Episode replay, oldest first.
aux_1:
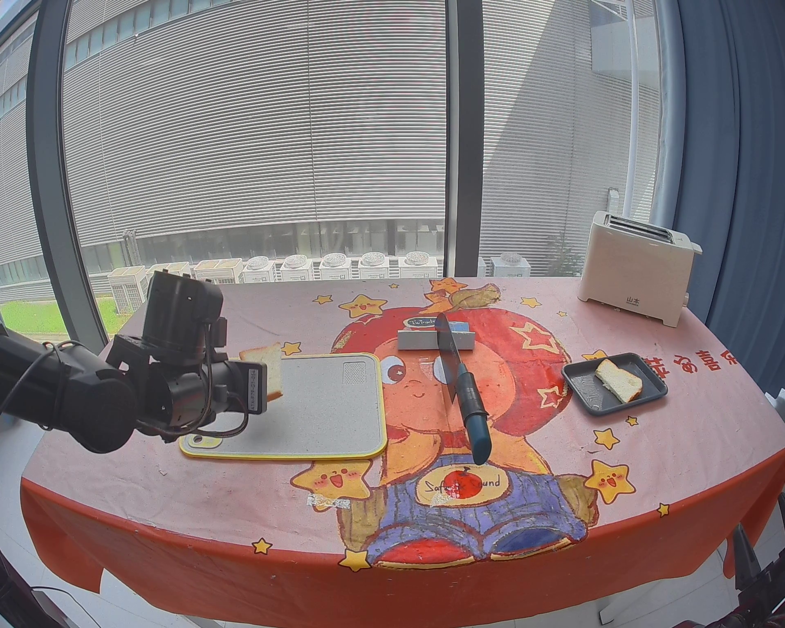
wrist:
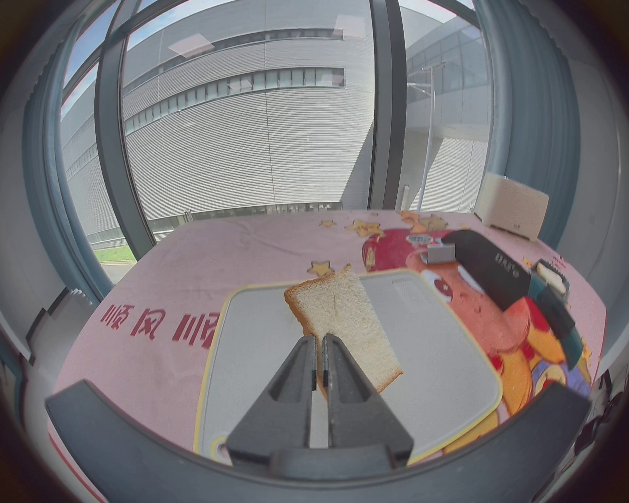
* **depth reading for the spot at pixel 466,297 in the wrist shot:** 18 cm
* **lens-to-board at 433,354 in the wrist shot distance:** 12 cm
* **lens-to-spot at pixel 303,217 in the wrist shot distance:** 42 cm
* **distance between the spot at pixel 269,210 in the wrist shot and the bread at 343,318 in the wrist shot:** 80 cm
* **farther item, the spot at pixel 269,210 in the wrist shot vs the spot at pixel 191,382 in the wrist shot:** The spot at pixel 269,210 in the wrist shot
